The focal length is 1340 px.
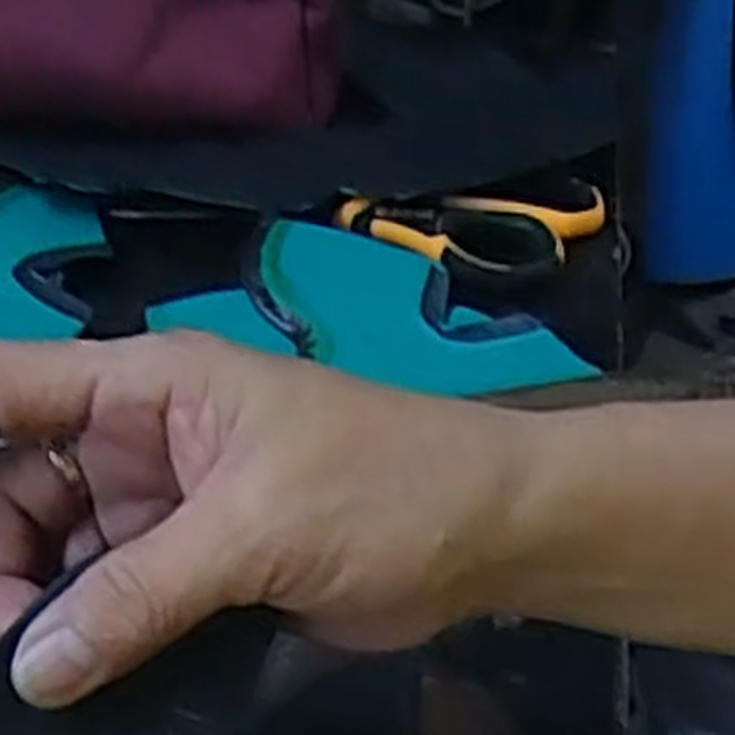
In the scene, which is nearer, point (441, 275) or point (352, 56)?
point (441, 275)

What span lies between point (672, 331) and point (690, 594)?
54.72 inches

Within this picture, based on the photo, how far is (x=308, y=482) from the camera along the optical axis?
26.6 cm

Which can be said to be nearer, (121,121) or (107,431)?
(107,431)

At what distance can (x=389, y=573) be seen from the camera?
26.9cm

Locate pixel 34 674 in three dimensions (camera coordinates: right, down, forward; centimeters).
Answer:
(-6.7, 6.2, 26.3)

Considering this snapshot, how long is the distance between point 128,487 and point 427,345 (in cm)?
20.0

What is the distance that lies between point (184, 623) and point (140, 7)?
1.351 ft

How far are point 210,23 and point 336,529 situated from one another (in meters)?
0.40

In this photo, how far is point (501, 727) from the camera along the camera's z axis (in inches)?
14.08

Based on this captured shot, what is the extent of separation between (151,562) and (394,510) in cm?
5.0

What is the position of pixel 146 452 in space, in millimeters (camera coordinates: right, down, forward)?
(-47, 18, 284)

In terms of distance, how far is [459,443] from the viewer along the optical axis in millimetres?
283

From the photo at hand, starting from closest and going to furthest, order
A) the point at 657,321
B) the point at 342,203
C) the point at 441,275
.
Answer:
1. the point at 441,275
2. the point at 342,203
3. the point at 657,321

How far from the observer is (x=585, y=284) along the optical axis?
0.55 m

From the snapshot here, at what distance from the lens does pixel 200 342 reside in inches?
11.29

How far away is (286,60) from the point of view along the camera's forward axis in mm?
630

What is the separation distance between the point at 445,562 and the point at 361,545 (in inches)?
0.80

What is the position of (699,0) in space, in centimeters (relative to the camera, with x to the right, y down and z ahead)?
(38.4, -42.5, 163.9)

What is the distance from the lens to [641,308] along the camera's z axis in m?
1.66

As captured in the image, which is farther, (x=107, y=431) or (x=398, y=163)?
(x=398, y=163)

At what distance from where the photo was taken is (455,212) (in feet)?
1.83

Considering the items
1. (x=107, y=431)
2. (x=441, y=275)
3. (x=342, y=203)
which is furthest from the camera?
(x=342, y=203)
